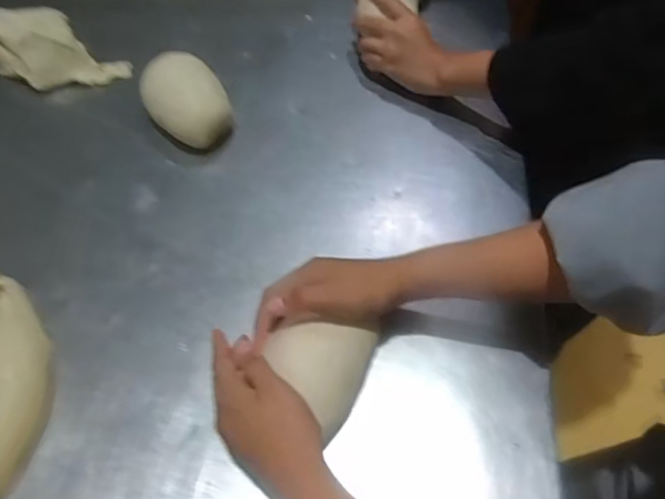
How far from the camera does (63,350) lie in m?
0.492

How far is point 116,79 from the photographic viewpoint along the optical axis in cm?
70.3

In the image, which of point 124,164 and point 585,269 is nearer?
point 585,269

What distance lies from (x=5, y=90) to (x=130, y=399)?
47.3cm

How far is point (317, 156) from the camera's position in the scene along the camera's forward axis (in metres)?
0.621

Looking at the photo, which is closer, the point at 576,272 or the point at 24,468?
the point at 576,272

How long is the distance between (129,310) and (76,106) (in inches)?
12.12

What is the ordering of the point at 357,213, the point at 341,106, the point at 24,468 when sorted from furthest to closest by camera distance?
the point at 341,106 → the point at 357,213 → the point at 24,468

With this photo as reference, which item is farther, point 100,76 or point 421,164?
point 100,76

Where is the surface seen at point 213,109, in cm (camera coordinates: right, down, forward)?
(-13.3, -15.6, 59.6)

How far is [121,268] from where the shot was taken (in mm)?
556

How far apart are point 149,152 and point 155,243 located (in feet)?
0.408

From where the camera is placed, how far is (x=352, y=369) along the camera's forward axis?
436 millimetres

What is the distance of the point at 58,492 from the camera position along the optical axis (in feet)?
1.425

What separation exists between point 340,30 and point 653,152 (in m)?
0.416

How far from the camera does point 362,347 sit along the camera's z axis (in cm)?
44.6

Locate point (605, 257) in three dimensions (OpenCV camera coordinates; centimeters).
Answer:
(18.6, 0.5, 36.4)

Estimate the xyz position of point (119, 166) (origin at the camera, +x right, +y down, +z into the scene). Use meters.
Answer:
(-0.243, -0.095, 0.612)

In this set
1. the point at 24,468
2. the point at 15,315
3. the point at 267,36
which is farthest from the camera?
the point at 267,36

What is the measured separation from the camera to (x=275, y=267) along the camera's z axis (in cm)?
54.5

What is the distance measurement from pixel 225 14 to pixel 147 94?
0.252 m

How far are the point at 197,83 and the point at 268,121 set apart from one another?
0.303 feet

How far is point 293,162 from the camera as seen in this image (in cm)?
62.3
